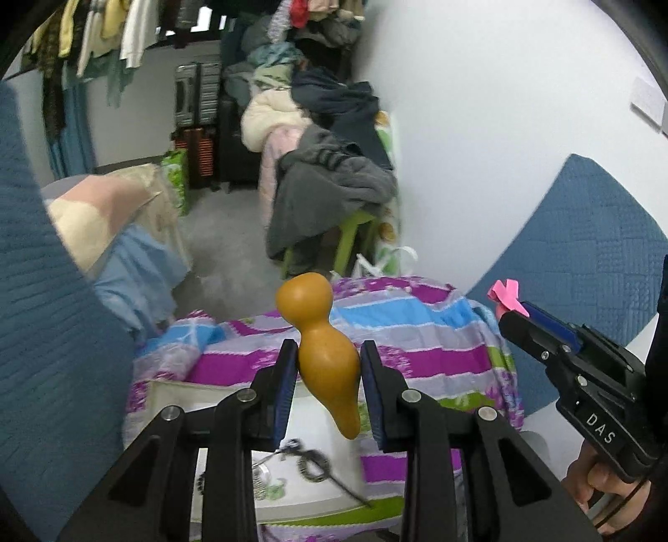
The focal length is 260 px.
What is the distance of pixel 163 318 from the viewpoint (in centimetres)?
51.0

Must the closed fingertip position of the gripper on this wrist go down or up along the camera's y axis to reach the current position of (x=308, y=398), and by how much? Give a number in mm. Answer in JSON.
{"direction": "down", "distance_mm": 155}

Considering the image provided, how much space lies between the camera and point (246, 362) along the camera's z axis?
391 mm

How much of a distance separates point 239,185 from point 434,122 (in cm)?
128.9

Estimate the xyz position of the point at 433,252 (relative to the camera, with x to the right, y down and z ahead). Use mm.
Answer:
(343, -89, 788)

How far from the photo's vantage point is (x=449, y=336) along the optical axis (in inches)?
20.76

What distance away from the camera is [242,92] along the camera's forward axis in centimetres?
106.1

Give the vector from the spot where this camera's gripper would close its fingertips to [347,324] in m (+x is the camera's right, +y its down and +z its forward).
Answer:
(0.036, 0.047, 0.341)

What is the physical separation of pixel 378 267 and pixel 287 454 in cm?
63.1

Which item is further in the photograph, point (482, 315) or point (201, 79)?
point (201, 79)

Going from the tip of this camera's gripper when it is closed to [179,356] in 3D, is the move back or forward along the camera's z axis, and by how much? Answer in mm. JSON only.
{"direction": "forward", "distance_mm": 209}

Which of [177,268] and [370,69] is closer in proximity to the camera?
[177,268]

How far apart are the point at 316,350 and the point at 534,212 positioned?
0.562 meters

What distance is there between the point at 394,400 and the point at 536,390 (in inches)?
21.47

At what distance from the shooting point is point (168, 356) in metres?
0.324

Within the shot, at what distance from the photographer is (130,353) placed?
1.058 feet

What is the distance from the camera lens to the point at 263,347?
1.357 ft

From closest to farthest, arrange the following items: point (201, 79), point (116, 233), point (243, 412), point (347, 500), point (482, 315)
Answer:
point (243, 412)
point (347, 500)
point (116, 233)
point (482, 315)
point (201, 79)

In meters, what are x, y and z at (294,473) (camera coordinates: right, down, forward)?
(-0.049, 0.283, 0.296)

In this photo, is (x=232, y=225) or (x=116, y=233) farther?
(x=232, y=225)

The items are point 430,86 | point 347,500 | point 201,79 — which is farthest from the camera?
point 201,79

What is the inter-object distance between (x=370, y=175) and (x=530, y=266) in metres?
0.517

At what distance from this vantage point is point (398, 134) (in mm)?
889

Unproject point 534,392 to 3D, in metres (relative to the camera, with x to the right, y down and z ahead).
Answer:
(0.436, 0.238, 0.375)

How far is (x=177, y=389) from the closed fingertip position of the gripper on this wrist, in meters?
0.270

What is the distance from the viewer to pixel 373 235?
39.35 inches

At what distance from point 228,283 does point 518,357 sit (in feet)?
3.464
